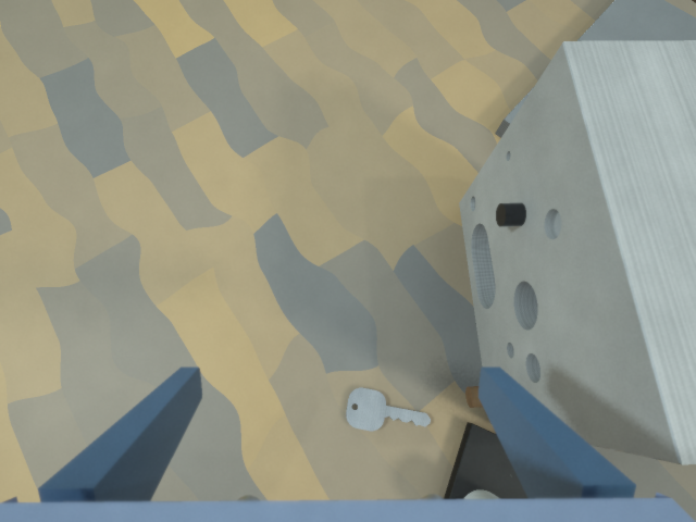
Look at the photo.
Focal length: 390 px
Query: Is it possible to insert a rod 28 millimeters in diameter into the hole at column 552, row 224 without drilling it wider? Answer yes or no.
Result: No.
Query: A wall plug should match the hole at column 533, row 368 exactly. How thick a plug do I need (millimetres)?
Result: 14 millimeters.
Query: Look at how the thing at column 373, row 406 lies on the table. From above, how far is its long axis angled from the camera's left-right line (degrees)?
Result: 10°.
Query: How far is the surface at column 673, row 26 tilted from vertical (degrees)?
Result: 90°.
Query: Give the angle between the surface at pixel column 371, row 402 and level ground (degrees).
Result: 0°.
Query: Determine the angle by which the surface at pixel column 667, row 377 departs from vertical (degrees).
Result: 90°.
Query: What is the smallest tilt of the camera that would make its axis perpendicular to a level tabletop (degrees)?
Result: 19°.
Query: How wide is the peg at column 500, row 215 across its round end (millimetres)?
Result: 12 millimeters.
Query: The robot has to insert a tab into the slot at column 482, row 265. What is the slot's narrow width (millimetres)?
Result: 31 millimeters.
